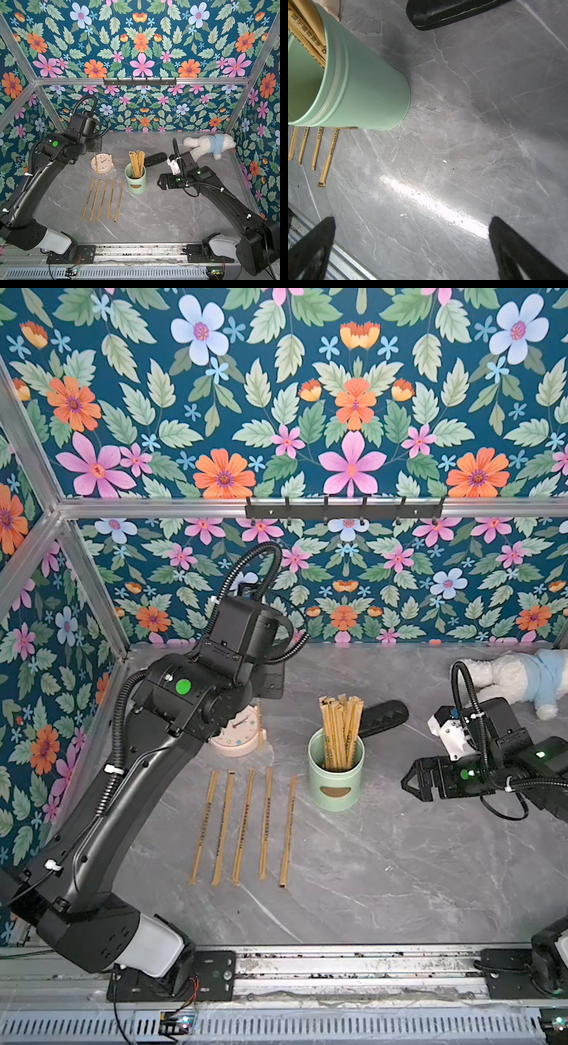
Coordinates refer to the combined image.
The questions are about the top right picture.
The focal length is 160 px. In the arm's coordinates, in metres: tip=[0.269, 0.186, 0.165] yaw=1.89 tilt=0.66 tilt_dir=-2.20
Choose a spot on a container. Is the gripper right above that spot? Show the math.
Container: at (346, 89)
Spot straight below the gripper: (449, 178)
Error right in the image ≈ -0.068 m
Error up in the image ≈ 0.092 m
Image right, in the arm's axes = (cos(yaw), sin(yaw)) = (cos(1.89), sin(1.89)) = (-0.314, 0.949)
Image up, in the arm's axes = (-sin(yaw), cos(yaw)) = (-0.949, -0.314)
Move = error right × image right + error up × image up = -0.068 × (-0.314, 0.949) + 0.092 × (-0.949, -0.314) = (-0.066, -0.093) m
New position = tip + move = (0.269, 0.186) + (-0.066, -0.093) = (0.203, 0.093) m
Length of the move = √((-0.066)² + (-0.093)²) = 0.114 m
Lined up (within 0.02 m)? 0.114 ≥ 0.02, so no
